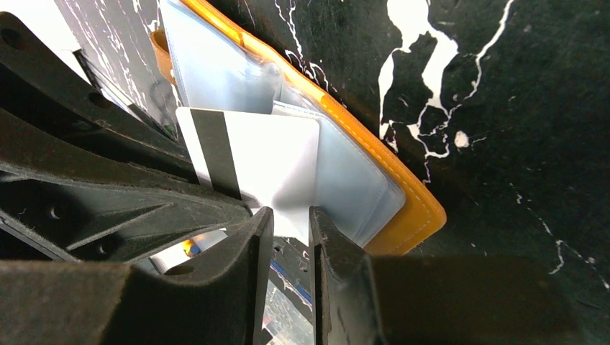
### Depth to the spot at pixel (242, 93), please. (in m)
0.132 m or so.

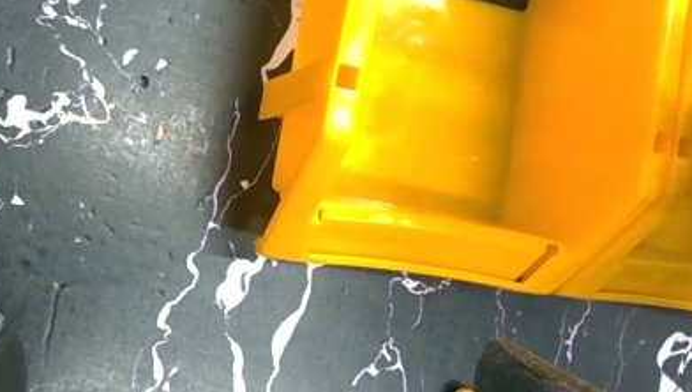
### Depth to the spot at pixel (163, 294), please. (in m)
0.277 m or so.

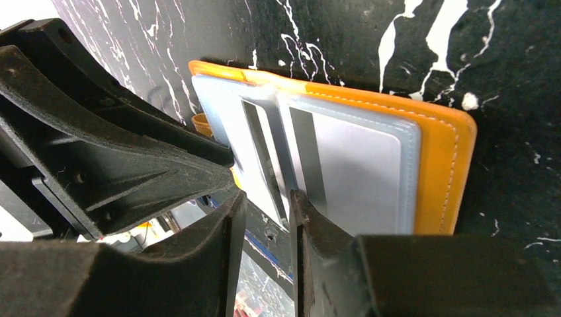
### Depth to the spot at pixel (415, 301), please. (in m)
0.030 m or so.

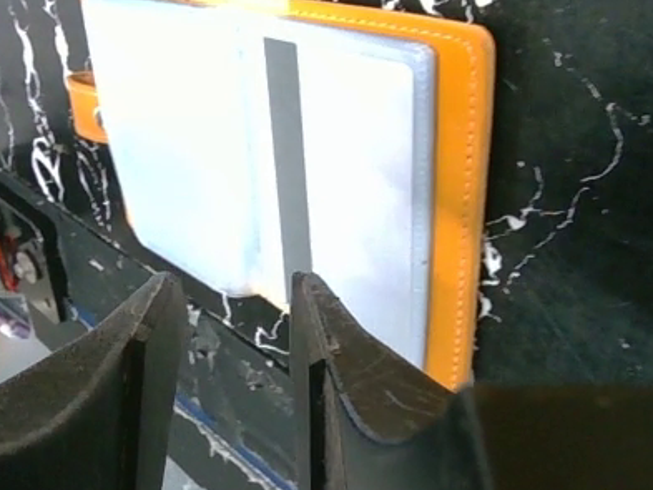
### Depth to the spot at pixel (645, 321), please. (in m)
0.158 m or so.

